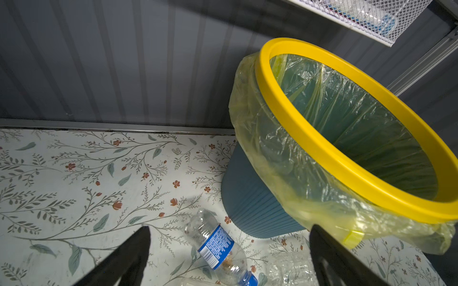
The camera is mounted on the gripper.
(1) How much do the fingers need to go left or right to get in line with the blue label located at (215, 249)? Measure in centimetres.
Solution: Just about 2.2 centimetres left.
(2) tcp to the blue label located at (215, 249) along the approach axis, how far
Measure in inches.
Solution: 4.3 inches.
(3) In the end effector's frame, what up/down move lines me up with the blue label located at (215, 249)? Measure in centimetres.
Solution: It's 19.0 centimetres down.
